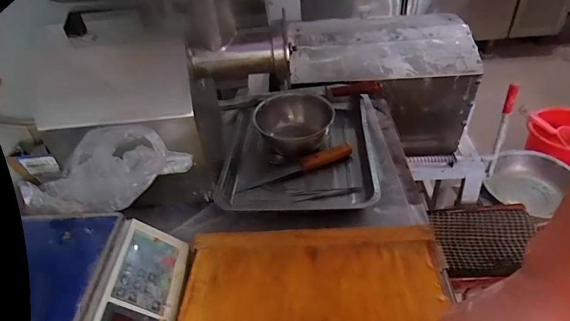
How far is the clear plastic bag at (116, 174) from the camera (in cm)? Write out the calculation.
Edges: (26, 213), (157, 133)
True size ≈ 22.3 cm
Apparent size = √((157 − 26)² + (213 − 133)²) = 153 px
Focal length ≈ 390 px
Depth = focal length × true size / apparent size = 390 × 22.3 / 153 = 56.8 cm
